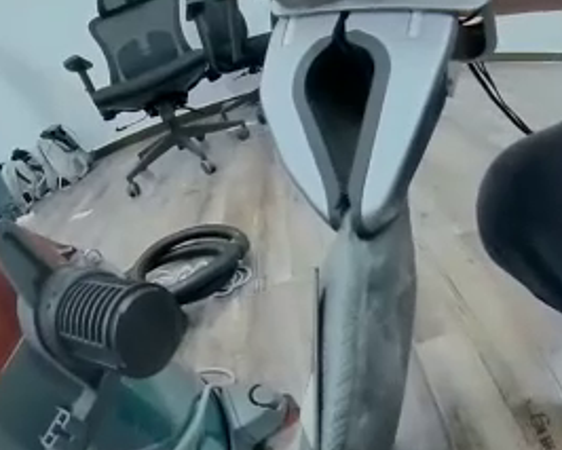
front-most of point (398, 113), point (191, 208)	point (398, 113)
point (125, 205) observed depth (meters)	1.50
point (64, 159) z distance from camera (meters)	2.32
